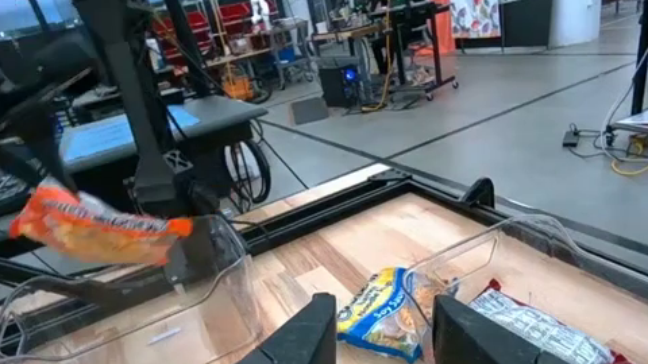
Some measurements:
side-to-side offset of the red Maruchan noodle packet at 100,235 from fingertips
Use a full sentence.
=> The lateral shift required before the jaws line up with the red Maruchan noodle packet at 100,235 is 9.0 inches left.
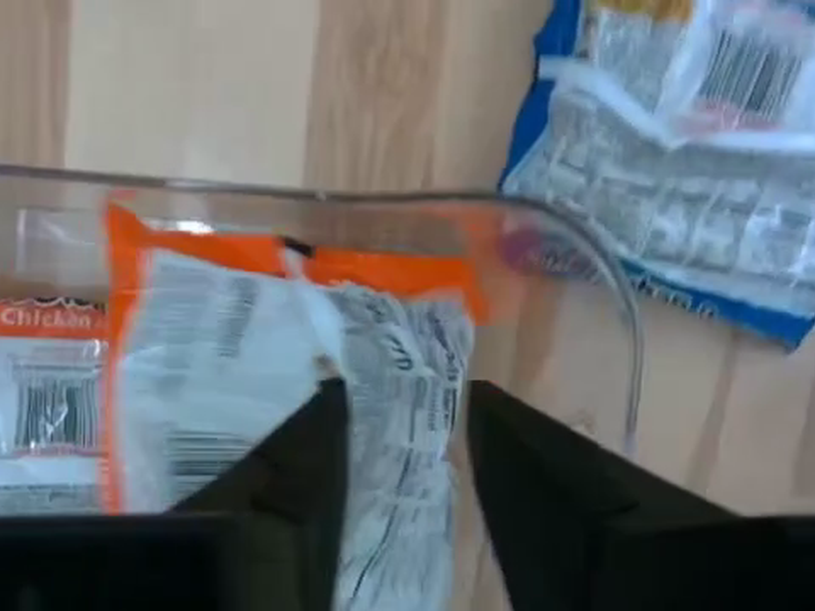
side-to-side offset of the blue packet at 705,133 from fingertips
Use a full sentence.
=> The lateral shift required before the jaws line up with the blue packet at 705,133 is 4.0 inches right.
